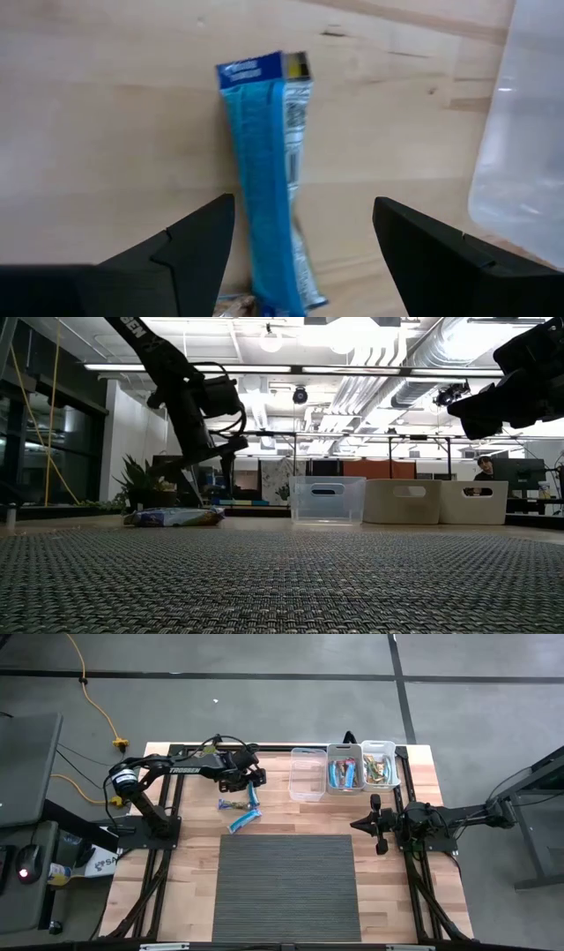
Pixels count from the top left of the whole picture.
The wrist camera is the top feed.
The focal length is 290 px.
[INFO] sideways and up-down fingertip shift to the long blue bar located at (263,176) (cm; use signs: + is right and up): -1.9, 0.7
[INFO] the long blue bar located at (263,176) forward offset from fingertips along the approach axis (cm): 1.6
